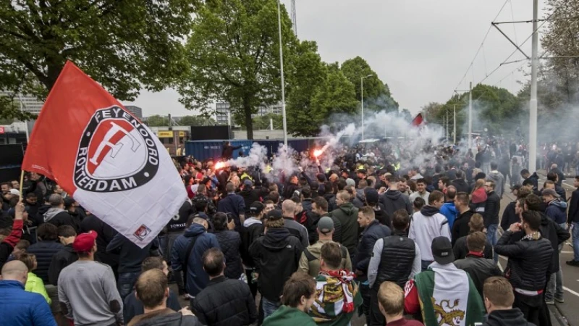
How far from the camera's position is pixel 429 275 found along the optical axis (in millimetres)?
3656

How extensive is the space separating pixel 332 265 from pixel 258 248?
53.6 inches

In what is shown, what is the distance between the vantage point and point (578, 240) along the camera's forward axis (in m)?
7.76

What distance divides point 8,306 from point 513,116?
7033cm

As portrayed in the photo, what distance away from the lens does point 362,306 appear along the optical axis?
5309 mm

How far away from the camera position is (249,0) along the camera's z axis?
27.2 meters

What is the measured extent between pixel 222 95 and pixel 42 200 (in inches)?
771

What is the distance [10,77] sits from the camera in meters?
12.6

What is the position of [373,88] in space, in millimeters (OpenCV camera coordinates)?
(13209, -11722, 62500)

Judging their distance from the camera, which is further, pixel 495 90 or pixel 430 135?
pixel 495 90

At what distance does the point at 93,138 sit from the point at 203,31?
2369 cm

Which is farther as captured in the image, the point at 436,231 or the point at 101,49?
the point at 101,49

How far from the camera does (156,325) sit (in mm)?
2719

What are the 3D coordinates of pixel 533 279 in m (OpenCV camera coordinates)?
(2.73, 1.30, 4.43)

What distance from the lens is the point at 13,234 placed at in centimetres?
481

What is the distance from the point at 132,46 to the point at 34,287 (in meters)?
11.4

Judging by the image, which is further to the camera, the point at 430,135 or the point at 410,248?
the point at 430,135

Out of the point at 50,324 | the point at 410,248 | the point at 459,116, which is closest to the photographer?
the point at 50,324

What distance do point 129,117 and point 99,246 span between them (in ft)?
7.38

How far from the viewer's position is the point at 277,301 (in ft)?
15.5

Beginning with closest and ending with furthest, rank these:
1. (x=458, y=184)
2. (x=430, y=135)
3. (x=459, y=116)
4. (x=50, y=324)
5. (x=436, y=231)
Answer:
1. (x=50, y=324)
2. (x=436, y=231)
3. (x=458, y=184)
4. (x=430, y=135)
5. (x=459, y=116)

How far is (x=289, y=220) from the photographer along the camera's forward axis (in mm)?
5488

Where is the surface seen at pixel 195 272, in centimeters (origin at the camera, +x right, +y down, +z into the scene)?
(-119, 138, 501)
